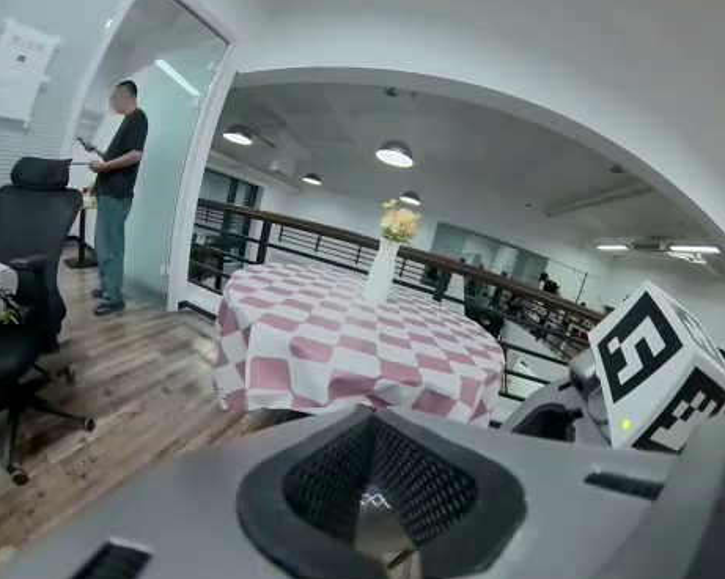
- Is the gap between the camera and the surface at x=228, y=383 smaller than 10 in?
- nope
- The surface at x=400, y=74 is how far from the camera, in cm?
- approximately 128.1 cm
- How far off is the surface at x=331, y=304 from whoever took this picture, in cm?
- approximately 71.4 cm
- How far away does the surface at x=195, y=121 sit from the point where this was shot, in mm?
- approximately 1412 mm
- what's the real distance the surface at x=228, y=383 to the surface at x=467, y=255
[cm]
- approximately 584.2 cm
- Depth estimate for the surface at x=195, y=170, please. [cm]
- approximately 156.0 cm
